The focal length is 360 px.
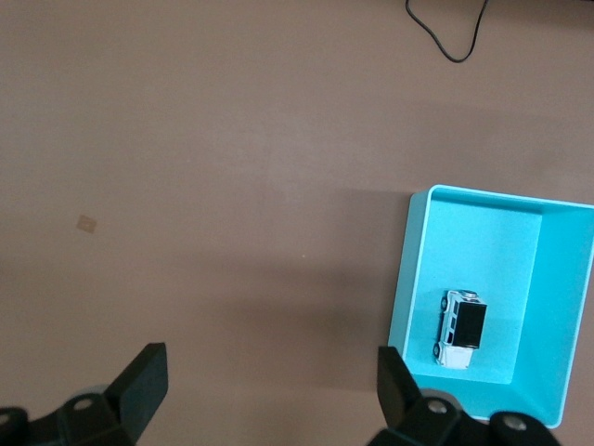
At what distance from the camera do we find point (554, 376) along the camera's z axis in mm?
523

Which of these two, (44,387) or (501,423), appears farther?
(44,387)

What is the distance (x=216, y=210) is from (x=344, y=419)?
41.5 cm

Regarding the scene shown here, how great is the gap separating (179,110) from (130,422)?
532mm

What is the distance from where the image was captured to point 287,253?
1.927ft

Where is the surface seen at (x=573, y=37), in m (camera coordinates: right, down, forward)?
(0.437, -0.298, 0.569)

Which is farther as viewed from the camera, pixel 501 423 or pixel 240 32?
pixel 240 32

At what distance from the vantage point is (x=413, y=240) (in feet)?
1.762

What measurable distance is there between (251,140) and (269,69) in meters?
0.116

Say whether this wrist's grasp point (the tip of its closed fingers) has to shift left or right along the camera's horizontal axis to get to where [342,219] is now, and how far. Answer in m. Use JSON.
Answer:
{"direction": "right", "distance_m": 0.082}

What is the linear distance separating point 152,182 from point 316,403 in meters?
0.458

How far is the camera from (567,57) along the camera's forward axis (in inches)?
22.48

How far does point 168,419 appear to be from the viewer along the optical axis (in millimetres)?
605

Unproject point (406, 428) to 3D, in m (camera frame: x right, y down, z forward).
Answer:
(0.029, 0.055, 0.096)

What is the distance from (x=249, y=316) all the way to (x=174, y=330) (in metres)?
0.127

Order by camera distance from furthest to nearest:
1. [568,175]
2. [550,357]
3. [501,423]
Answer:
[568,175] → [550,357] → [501,423]

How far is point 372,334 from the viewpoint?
0.601 meters

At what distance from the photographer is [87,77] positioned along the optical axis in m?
0.563

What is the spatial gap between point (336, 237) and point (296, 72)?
0.270 m

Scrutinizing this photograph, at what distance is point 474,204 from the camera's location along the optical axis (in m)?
0.583

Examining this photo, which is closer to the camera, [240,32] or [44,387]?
[240,32]

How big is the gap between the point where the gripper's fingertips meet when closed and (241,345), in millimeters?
464

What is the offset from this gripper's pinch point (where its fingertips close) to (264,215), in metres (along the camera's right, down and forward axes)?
(-0.046, -0.075, 0.419)

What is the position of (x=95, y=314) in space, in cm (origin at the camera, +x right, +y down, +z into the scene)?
(-33.9, 14.9, 59.1)

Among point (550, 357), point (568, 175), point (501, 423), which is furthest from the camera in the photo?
point (568, 175)

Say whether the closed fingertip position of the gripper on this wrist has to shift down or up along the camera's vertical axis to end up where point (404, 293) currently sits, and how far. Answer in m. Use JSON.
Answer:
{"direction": "down", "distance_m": 0.044}

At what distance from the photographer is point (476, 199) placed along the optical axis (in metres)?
0.546
